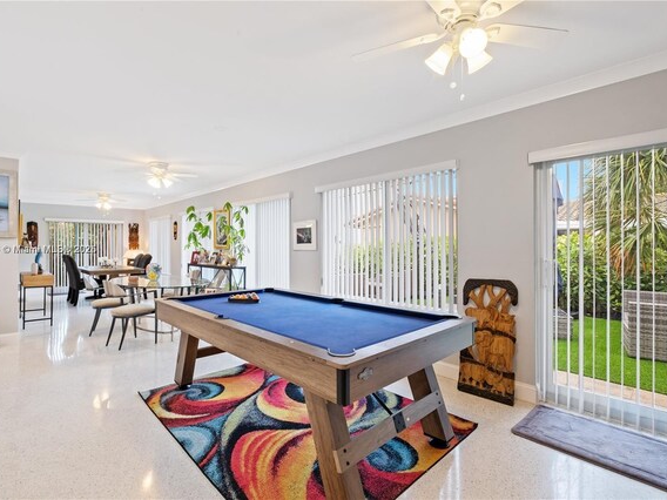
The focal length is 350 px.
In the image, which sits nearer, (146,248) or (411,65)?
(411,65)

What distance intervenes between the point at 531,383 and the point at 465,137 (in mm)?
2152

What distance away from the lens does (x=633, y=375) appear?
2554 mm

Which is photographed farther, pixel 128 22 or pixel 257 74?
pixel 257 74

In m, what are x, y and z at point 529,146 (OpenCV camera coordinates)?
(1.56, -0.83, 2.86)

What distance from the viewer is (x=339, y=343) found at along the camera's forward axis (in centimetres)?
174

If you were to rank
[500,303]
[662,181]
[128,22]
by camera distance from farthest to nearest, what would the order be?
[500,303] → [662,181] → [128,22]

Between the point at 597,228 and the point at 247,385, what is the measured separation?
120 inches

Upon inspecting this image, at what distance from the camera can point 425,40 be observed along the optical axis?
68.9 inches

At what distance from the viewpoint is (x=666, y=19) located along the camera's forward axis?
197cm

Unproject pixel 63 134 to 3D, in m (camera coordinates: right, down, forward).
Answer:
(-2.90, -1.24, 3.66)

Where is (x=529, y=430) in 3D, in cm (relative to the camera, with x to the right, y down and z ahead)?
(131, 121, 240)

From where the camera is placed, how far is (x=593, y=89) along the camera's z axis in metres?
2.58

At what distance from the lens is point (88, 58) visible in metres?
2.19

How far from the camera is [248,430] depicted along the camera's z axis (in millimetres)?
2351

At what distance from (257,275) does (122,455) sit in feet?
12.9

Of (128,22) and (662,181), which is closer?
(128,22)

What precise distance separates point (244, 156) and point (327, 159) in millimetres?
1134

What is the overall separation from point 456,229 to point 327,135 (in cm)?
172

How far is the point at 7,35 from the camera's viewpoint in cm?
194

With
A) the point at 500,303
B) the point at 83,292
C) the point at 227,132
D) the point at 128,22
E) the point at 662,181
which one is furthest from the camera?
the point at 83,292

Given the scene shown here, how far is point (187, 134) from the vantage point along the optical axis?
3.75 m

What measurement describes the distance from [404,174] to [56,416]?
11.7 feet
